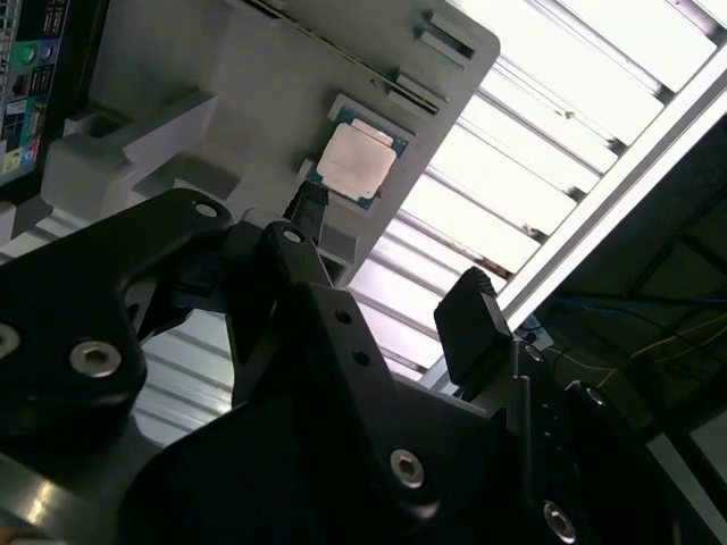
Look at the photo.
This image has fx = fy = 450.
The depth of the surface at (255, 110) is 29.1 cm.
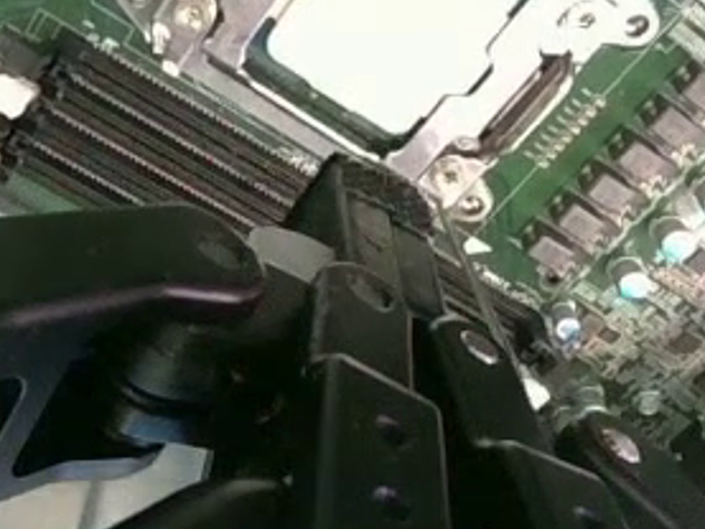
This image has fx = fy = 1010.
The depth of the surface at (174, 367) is 10.9 cm.
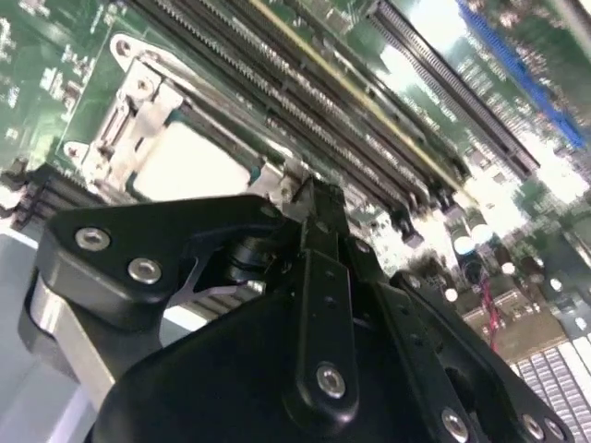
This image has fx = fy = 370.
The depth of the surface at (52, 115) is 15.5 cm.
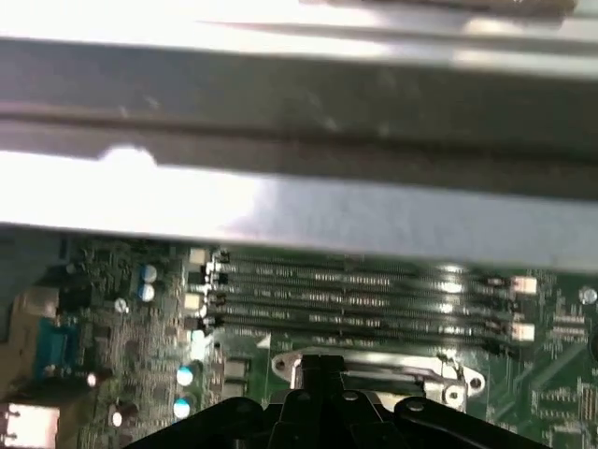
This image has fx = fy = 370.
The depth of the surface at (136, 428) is 18.3 cm.
